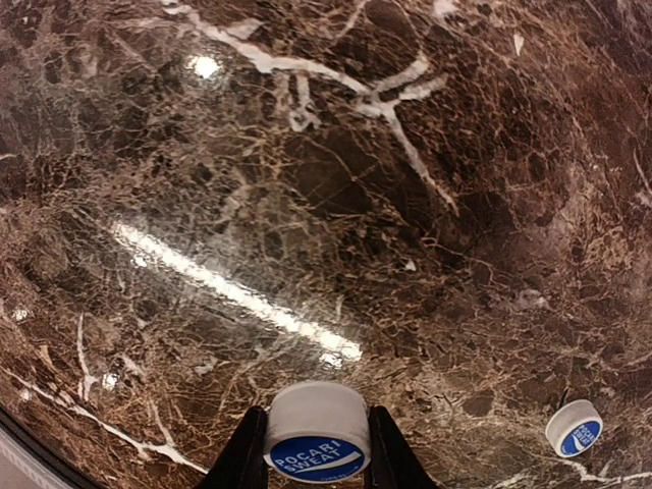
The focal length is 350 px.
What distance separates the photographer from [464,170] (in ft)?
0.379

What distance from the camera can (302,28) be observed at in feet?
0.358

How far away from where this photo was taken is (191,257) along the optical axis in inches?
5.45

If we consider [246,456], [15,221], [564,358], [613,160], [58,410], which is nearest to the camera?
[246,456]

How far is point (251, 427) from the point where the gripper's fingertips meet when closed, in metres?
0.023

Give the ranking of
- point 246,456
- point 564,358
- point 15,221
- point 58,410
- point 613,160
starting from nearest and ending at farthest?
1. point 246,456
2. point 613,160
3. point 564,358
4. point 15,221
5. point 58,410

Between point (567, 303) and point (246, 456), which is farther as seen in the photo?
point (567, 303)

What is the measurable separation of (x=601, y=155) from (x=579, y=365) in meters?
0.098

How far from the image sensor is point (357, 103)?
0.115m

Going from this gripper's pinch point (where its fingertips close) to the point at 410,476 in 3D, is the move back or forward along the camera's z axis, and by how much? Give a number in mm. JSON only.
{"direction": "back", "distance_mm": 35}

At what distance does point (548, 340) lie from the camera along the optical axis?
128 millimetres

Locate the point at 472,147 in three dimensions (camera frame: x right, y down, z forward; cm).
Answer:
(5.6, -3.5, 11.3)

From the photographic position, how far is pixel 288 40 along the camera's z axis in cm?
11.1

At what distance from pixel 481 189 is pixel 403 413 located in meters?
0.104

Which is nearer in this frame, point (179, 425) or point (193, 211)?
point (193, 211)

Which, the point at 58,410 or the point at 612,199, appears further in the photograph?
the point at 58,410

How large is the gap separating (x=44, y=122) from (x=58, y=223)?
5.3cm

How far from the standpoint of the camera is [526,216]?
0.382ft

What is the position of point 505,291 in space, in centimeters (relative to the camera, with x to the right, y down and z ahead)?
(7.6, 1.8, 12.5)

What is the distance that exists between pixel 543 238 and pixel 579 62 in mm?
73

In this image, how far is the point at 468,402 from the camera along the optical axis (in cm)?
14.1

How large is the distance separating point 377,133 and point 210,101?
6.4 centimetres

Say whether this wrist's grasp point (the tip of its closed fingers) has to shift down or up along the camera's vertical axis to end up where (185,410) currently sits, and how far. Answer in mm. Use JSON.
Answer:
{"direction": "down", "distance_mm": 36}

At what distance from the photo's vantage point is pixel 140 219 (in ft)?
0.449

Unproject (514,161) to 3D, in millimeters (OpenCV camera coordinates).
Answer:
(73, -31, 112)

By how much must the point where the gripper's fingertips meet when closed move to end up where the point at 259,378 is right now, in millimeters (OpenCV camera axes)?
(-26, 9, 56)

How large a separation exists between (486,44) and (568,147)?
0.050 metres
